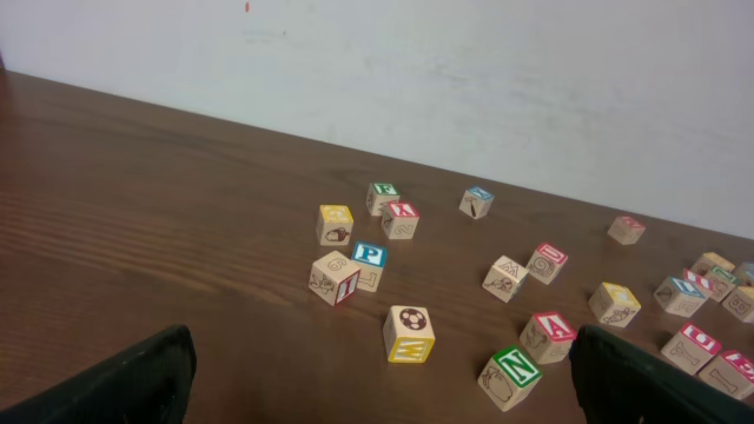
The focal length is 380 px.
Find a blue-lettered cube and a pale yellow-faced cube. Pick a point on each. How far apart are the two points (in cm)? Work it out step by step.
Blue-lettered cube: pixel (370, 254), depth ≈ 34.4 cm
Pale yellow-faced cube: pixel (614, 304), depth ≈ 37.2 cm
Gap across the image ≈ 24.4 cm
Depth gap = 37.2 − 34.4 = 2.8 cm
Straight-line distance = √(gap across the image² + depth gap²) = √(24.4² + 2.8²) = 24.6 cm
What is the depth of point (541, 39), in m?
0.53
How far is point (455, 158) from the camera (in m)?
0.62
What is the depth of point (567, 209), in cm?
60.7
